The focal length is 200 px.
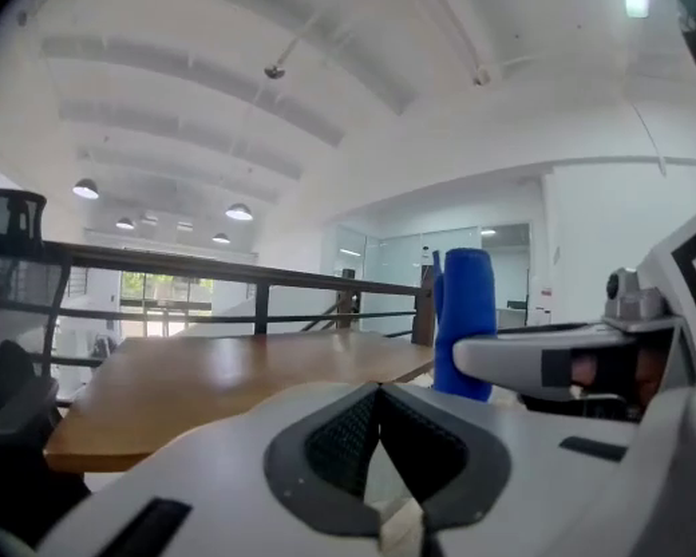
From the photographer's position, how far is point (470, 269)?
4.55 inches

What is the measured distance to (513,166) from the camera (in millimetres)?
1301

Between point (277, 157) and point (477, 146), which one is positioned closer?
point (477, 146)

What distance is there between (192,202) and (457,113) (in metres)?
6.474

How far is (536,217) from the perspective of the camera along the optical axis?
2423mm

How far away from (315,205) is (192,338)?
366.0 centimetres

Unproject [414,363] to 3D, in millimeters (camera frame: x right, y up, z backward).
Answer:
(202, -265, -574)

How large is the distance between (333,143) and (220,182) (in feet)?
9.798

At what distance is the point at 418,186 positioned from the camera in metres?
2.093

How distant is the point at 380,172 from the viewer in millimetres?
2597

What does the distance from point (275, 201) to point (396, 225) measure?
3.422m

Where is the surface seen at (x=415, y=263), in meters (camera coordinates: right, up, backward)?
(1.460, 0.343, -4.209)

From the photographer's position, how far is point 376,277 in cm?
498.7

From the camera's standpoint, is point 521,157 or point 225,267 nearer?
point 225,267

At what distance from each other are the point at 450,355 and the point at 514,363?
45 mm

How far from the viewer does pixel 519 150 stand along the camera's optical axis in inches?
49.08

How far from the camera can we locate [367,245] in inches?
191.26

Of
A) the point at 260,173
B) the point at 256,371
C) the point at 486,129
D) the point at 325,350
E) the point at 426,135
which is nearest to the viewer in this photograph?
the point at 256,371

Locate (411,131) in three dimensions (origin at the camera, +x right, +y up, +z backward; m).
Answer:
(0.788, 1.949, -2.251)

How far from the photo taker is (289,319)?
0.995 meters

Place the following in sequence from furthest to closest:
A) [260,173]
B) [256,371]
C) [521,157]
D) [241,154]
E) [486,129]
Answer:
1. [260,173]
2. [241,154]
3. [486,129]
4. [521,157]
5. [256,371]

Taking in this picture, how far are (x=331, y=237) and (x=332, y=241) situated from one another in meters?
0.086

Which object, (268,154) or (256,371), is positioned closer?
(256,371)
